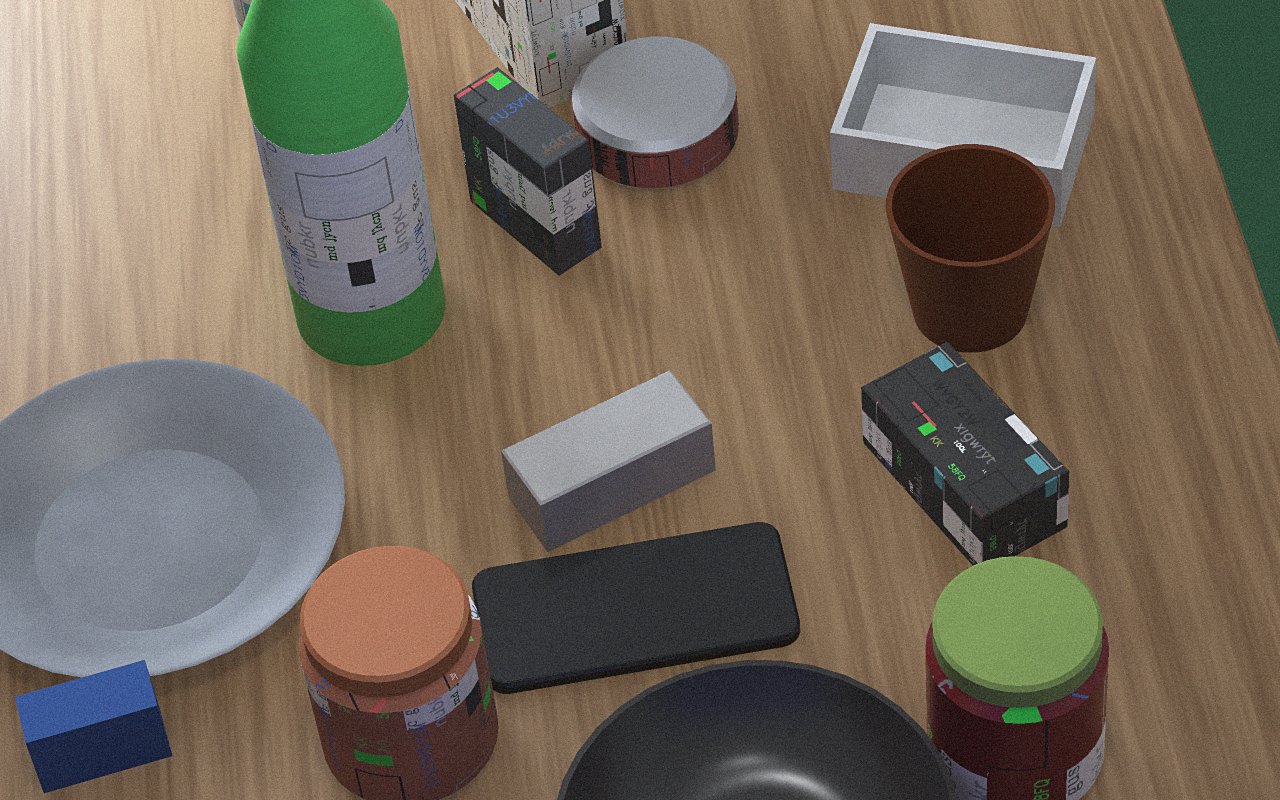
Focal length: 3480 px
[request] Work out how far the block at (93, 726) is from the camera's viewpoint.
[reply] The photo places the block at (93, 726) at a depth of 1.55 m.
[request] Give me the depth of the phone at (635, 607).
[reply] The camera's distance to the phone at (635, 607) comes out to 1.61 m.
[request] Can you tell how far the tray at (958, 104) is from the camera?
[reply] The range from the camera to the tray at (958, 104) is 1.81 m.
